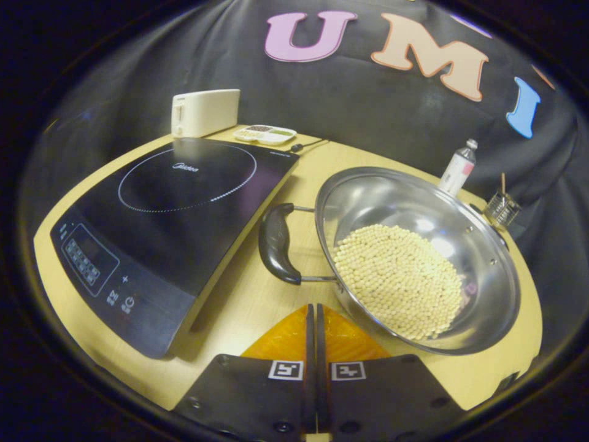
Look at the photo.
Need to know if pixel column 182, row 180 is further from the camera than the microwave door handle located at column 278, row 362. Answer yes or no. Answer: I don't see the microwave door handle anywhere in the frame.
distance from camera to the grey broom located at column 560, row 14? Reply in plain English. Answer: No grey broom in view, so I can't say.
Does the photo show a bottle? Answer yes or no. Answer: yes
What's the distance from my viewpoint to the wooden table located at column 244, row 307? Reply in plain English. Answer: The camera is 15.9 cm from the wooden table located at column 244, row 307.
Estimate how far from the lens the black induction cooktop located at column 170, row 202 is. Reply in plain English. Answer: 17.7 cm from the camera.
